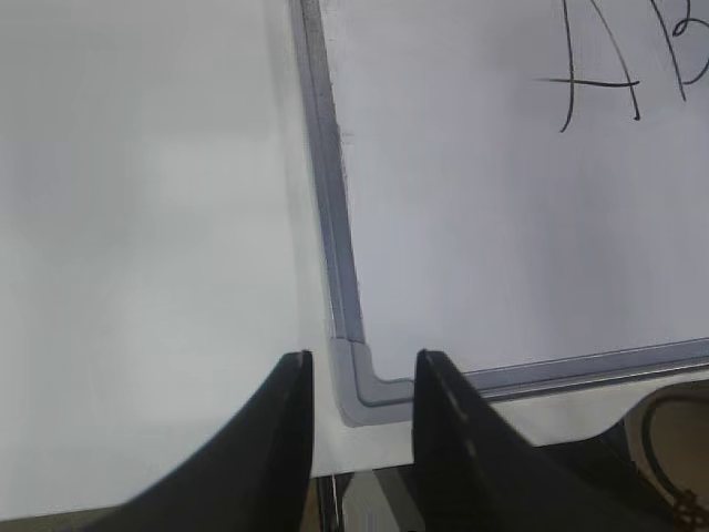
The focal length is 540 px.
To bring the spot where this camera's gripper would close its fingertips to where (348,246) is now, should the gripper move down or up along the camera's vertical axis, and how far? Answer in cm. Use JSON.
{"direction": "up", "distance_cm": 3.6}

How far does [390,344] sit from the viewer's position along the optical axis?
31.1 cm

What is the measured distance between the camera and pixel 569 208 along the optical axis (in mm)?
329

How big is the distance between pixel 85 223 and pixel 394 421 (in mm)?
203

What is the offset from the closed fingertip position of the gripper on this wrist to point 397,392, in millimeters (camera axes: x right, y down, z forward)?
(21, 46, 188)

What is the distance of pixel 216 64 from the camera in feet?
1.04

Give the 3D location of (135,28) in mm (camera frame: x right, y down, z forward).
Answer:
(-125, -126, 315)

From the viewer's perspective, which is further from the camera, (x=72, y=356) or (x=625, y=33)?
(x=625, y=33)

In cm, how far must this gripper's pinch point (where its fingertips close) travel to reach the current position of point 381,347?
19.2

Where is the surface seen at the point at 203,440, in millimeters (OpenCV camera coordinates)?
(-82, 104, 297)

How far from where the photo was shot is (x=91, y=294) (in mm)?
298

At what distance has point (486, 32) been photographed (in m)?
0.34

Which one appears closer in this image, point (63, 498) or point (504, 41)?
point (63, 498)

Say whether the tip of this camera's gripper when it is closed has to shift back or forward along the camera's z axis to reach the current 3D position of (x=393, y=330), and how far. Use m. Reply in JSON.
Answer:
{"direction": "forward", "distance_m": 0.192}

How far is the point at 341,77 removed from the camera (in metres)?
0.32

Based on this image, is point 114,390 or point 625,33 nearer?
point 114,390

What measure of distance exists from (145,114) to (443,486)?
0.924 feet

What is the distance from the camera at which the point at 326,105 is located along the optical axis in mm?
321

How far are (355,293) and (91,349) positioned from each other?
0.476 feet

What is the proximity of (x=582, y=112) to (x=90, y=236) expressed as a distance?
0.30 metres

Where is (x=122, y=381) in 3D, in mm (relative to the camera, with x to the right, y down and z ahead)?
(-125, 72, 295)

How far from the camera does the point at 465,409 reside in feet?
0.30

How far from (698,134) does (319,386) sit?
11.01 inches

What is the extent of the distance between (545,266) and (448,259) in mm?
59

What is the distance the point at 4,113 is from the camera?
0.30 metres
